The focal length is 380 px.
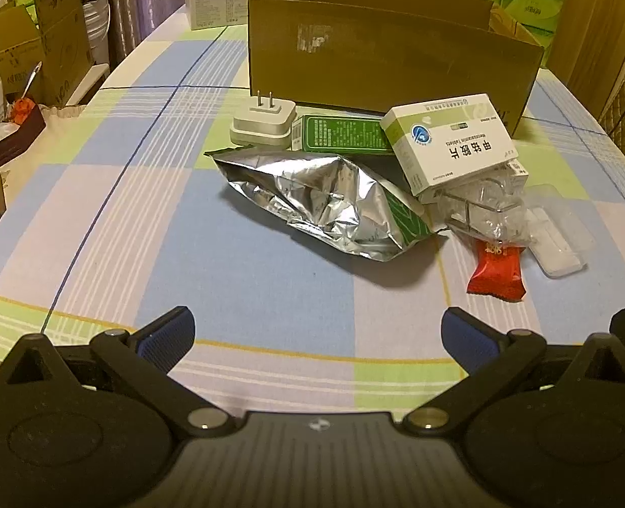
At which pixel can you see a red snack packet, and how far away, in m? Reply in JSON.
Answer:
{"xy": [497, 266], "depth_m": 0.260}

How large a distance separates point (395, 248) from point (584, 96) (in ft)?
3.593

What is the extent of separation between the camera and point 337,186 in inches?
10.83

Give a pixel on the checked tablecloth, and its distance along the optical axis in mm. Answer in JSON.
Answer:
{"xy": [144, 209], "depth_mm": 302}

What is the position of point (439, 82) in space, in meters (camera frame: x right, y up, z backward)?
(0.142, 0.188, -0.372)

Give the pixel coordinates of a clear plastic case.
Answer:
(557,234)

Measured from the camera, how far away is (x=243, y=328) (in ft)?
0.789

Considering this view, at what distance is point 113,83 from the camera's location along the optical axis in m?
0.445

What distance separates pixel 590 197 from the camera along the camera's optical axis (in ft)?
1.158

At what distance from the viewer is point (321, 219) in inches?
10.73

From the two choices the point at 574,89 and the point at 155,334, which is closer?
the point at 155,334

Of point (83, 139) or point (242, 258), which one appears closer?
point (242, 258)

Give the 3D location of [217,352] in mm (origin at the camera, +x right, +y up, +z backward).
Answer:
(-60, -63, -228)

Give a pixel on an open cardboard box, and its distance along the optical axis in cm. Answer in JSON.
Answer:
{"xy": [386, 51], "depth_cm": 35.4}

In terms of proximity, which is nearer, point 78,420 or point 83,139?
point 78,420

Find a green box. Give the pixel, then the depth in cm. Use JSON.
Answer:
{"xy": [344, 132], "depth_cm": 29.9}

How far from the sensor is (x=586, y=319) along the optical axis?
0.252 m

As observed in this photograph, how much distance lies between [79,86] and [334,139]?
125.9cm

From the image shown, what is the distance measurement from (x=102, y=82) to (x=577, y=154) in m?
1.530

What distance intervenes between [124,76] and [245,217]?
1.160 ft

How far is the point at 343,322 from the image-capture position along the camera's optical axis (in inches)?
9.80

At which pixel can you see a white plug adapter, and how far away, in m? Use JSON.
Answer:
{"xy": [263, 122], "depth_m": 0.347}

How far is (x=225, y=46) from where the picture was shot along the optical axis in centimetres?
52.6
